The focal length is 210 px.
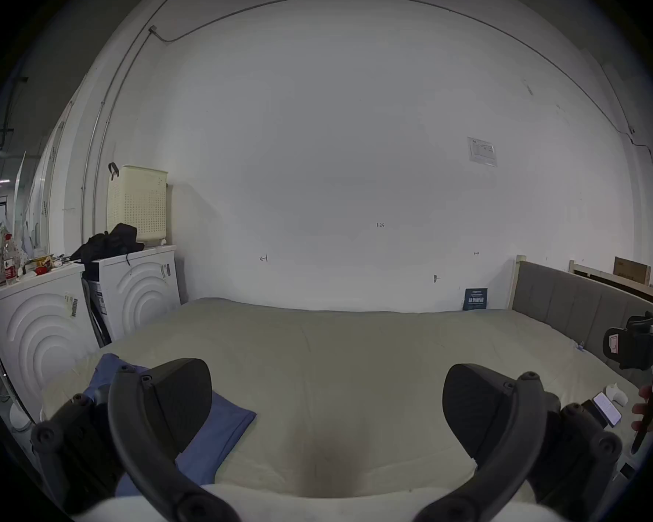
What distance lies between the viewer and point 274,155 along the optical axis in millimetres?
1075

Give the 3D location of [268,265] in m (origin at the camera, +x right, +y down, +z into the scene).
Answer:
(-0.335, 0.026, 1.170)

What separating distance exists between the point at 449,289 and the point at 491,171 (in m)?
0.794

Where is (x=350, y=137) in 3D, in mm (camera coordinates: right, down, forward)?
(132, -684, 1017)

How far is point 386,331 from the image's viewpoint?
83.9 centimetres

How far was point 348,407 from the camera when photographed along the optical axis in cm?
42.5

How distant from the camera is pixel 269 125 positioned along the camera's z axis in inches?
41.23

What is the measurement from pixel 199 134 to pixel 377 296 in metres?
1.584

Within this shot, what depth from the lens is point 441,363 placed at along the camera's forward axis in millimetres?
572

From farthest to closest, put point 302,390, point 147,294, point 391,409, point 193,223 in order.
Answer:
1. point 193,223
2. point 147,294
3. point 302,390
4. point 391,409

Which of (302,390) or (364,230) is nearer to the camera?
(302,390)

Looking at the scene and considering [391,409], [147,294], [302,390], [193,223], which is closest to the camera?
[391,409]

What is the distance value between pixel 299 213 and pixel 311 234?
13.1 centimetres

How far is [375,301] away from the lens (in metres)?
1.127

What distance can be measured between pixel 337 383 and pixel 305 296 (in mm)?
679

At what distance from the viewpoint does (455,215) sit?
1020 mm

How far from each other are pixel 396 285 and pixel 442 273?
282mm

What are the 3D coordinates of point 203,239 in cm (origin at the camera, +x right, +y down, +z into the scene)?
(-80.3, -14.6, 120.6)

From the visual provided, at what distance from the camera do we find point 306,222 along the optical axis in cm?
111.2

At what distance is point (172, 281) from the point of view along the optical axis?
108.7 centimetres

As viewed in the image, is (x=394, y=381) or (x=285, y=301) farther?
(x=285, y=301)

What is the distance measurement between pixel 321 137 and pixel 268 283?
2.906ft

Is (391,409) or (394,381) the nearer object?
(391,409)
